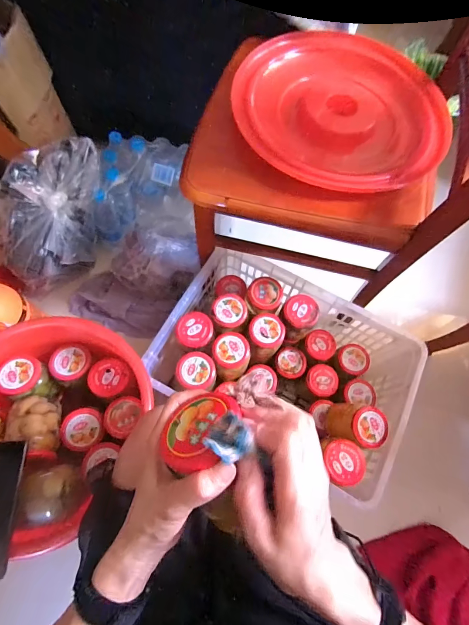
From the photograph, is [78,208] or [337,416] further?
[78,208]

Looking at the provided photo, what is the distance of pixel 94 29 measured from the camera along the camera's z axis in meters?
0.820

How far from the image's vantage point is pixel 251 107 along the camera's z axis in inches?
22.08

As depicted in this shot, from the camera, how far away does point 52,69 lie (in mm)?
851

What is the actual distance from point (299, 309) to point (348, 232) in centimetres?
18.7

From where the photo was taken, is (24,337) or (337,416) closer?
(24,337)

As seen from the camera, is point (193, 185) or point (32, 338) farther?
point (32, 338)

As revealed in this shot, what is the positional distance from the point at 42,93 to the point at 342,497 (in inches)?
45.65

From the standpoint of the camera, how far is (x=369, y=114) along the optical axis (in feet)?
1.869

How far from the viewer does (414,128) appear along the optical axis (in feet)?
1.847

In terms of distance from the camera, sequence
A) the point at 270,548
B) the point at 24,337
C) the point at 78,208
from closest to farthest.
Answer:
the point at 270,548 → the point at 24,337 → the point at 78,208

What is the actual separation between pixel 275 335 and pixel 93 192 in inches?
21.10

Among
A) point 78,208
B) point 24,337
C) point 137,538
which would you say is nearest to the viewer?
point 137,538

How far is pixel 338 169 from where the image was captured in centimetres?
52.8

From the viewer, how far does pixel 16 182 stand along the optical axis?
2.180ft

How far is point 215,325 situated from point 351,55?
567 mm

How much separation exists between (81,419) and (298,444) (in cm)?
47.9

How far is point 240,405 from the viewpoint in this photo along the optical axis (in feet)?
0.886

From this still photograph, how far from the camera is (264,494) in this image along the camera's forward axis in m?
0.231

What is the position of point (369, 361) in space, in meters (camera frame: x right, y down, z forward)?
(0.313, 0.114, 0.742)

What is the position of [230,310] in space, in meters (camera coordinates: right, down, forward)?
(-0.008, -0.004, 0.651)

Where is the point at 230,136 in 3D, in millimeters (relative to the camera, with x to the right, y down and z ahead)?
(-7, -310, 564)
